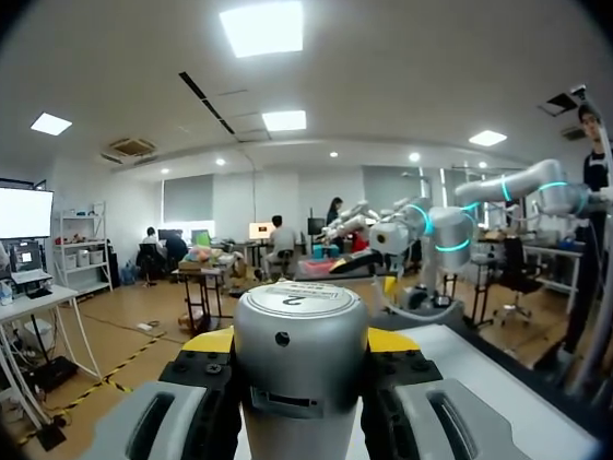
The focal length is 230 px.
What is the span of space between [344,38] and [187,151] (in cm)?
342.1

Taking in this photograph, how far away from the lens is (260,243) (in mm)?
4768

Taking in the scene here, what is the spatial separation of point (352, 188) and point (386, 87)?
2780 mm

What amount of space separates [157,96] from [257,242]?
11.326 feet

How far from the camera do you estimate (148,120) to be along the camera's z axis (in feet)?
7.56

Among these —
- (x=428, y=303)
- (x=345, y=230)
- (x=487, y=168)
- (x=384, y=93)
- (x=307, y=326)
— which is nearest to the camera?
(x=307, y=326)

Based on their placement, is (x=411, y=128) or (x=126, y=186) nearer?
(x=411, y=128)

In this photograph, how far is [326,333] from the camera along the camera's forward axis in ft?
0.23

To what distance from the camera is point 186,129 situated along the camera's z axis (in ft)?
9.52

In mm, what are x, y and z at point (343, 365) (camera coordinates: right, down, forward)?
(13, 47, 70)

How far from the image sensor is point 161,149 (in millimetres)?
3415

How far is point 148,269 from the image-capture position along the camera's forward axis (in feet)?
12.95

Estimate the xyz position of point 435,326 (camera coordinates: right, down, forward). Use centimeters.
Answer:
(43.2, 32.1, 63.9)

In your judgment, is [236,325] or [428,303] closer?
[236,325]

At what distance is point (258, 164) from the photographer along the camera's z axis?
4768 mm

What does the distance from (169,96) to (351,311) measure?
2.86 m

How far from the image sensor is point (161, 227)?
4.69 m

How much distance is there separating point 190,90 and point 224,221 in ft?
10.35

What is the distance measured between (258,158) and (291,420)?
4768 mm

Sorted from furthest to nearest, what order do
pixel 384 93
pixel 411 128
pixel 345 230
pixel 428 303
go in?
pixel 411 128
pixel 384 93
pixel 428 303
pixel 345 230

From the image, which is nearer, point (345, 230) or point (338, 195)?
point (345, 230)

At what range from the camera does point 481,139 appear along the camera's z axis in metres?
3.26

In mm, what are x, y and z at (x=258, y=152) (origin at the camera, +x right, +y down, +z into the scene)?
(-900, -1458, 4111)
